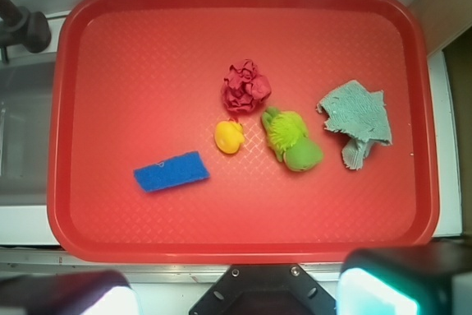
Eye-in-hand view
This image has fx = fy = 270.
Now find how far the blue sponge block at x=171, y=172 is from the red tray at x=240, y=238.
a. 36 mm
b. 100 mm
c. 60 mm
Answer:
b
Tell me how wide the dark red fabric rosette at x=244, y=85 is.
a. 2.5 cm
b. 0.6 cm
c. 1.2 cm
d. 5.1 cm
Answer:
d
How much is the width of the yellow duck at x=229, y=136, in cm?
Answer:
3.1 cm
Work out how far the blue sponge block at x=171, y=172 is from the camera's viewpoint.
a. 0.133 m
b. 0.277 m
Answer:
b
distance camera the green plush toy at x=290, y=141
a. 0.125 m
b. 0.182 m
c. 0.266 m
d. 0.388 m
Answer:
c
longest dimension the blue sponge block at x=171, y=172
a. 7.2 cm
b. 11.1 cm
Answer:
a
